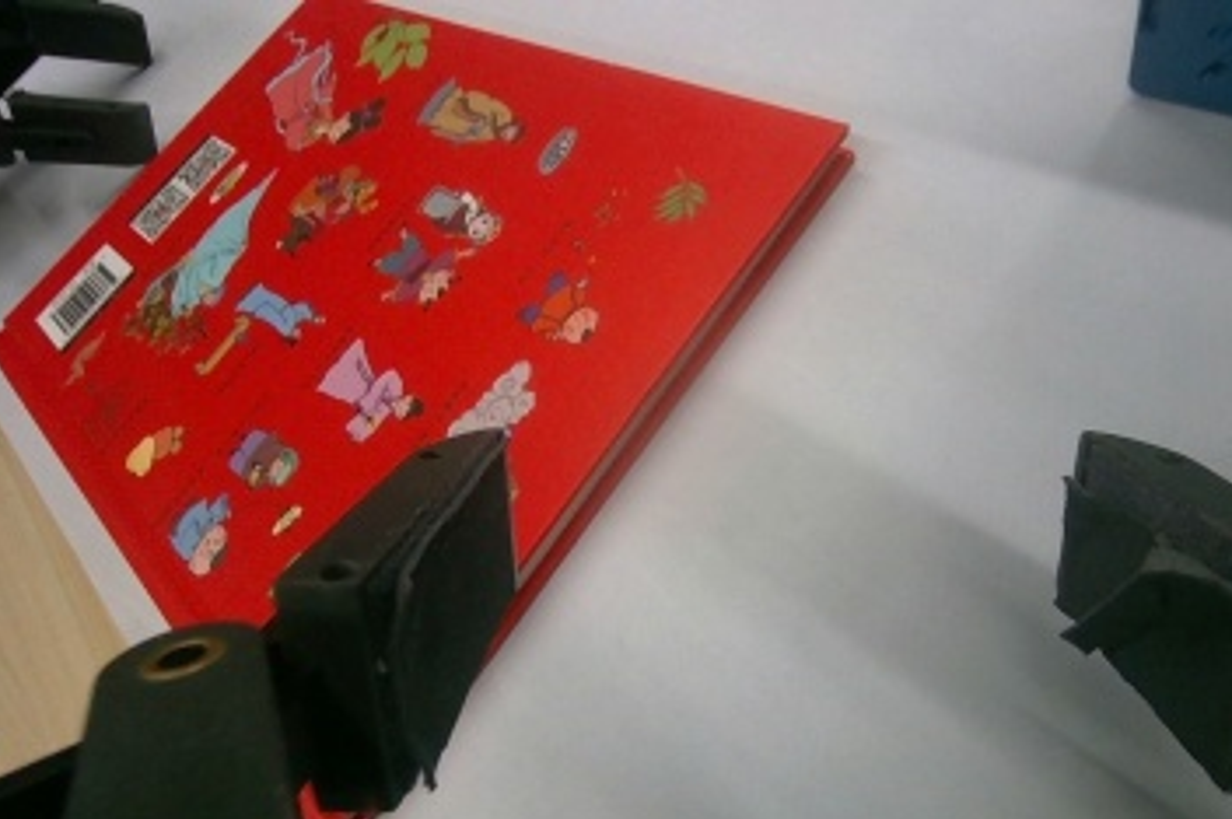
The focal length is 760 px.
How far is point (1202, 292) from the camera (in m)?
0.132
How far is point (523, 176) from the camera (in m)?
0.194
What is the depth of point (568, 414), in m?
0.157
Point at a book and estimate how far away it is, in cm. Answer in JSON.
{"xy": [446, 239], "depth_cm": 19.5}
